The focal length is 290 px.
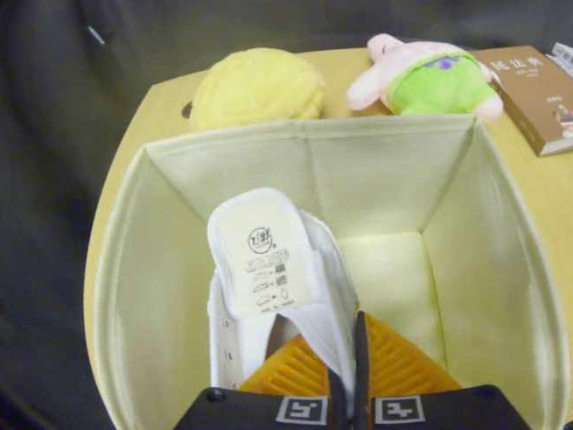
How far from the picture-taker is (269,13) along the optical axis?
50.5cm

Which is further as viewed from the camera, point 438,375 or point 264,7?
point 264,7

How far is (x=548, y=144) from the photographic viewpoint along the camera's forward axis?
0.842 ft

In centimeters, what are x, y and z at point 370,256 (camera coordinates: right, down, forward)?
(8.0, 4.6, 26.5)

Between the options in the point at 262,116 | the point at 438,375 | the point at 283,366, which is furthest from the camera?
the point at 262,116

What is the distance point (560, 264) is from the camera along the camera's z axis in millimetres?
218

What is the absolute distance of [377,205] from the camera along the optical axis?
221mm

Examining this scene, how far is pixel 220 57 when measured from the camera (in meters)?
0.61

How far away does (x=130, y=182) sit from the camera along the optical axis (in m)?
0.16

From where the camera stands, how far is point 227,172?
19.0cm

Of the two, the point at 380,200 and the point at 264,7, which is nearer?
the point at 380,200

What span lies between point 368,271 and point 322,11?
0.65m

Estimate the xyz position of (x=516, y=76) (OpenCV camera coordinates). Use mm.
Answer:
(374, -279, 315)

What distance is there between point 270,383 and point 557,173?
0.45 m

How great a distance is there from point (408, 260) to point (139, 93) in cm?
81.0

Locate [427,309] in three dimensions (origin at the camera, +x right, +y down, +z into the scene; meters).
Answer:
(0.125, 0.102, 0.228)

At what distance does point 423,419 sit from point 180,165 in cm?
19.5

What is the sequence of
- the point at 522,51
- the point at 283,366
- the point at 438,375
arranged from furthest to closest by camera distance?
the point at 522,51 → the point at 283,366 → the point at 438,375

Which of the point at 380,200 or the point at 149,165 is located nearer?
the point at 149,165

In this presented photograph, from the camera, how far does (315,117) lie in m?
0.28

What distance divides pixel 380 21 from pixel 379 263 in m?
0.66

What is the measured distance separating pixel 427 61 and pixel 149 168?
0.30m

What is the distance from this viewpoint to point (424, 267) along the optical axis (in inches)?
9.73
